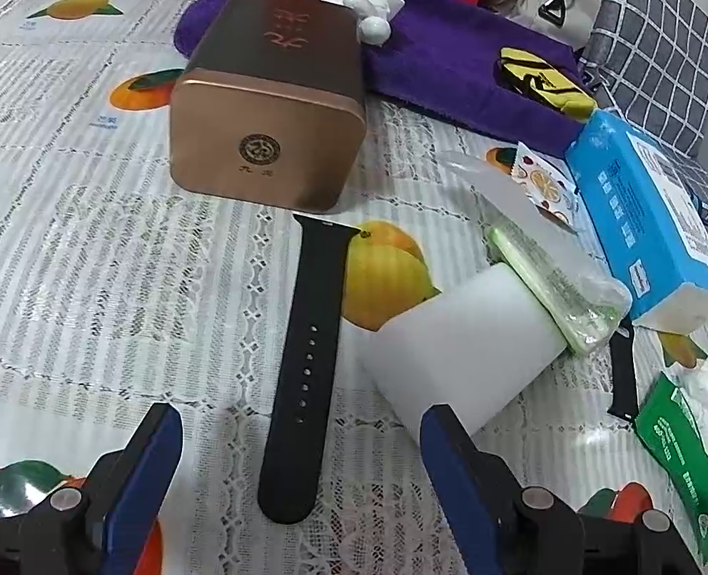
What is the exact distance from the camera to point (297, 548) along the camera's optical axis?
0.129 meters

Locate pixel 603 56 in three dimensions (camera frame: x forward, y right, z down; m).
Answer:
(0.368, 0.276, -0.246)

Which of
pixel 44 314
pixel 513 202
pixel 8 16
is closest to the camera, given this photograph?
pixel 44 314

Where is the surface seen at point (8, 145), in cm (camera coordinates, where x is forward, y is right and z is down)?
(17.5, -18.5, -8.0)

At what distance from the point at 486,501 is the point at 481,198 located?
0.212 metres

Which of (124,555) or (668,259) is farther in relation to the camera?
(668,259)

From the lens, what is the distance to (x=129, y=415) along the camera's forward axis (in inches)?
5.27

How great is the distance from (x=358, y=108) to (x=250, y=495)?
5.94 inches

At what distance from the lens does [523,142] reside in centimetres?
30.6

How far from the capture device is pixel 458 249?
0.227 m

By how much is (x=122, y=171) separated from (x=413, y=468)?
0.189 metres

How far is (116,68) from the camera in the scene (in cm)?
23.0

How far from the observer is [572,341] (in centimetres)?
17.4

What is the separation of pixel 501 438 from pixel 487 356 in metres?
0.047

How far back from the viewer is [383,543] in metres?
0.139

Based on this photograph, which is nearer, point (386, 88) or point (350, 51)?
point (350, 51)

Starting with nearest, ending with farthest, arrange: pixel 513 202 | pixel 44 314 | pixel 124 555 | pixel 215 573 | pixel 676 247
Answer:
pixel 124 555 < pixel 215 573 < pixel 44 314 < pixel 513 202 < pixel 676 247

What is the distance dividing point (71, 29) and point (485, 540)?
0.386 m

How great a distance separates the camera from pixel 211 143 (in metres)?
0.171

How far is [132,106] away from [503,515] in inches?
10.15

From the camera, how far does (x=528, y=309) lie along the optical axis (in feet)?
0.577

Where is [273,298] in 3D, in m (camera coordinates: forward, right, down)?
(0.178, -0.033, 0.005)

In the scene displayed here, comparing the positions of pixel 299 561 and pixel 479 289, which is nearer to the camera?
pixel 299 561
